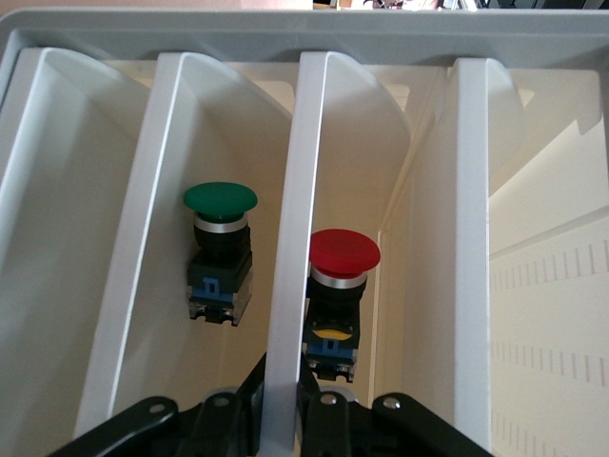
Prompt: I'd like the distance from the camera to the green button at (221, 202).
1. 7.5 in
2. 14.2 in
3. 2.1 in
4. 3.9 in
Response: 1. 7.5 in

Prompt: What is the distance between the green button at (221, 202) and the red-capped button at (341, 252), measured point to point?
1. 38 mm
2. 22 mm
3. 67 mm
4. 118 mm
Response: 3. 67 mm

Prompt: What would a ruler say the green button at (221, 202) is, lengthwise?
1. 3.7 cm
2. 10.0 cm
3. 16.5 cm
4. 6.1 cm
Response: 1. 3.7 cm

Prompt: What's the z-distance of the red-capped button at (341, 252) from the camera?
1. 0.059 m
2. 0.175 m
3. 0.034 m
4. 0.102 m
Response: 2. 0.175 m

